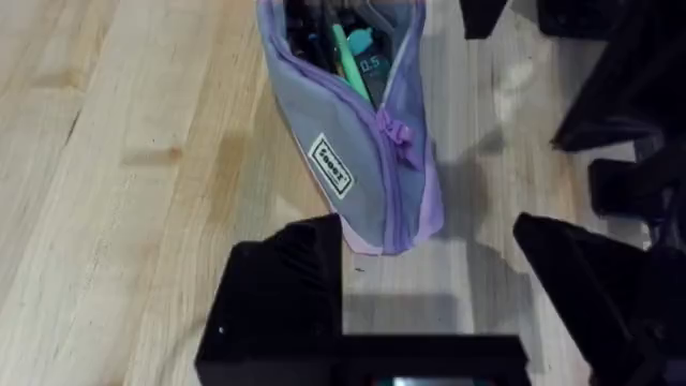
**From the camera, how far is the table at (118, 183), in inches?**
Around 11.5 inches

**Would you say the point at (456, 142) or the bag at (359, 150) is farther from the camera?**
The point at (456, 142)

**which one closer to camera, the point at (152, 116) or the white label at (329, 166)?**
The white label at (329, 166)

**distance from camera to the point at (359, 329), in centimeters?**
Around 26.2 centimeters

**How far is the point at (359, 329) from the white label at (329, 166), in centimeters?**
Around 11.1 centimeters

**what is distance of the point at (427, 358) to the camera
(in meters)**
Around 0.099 meters

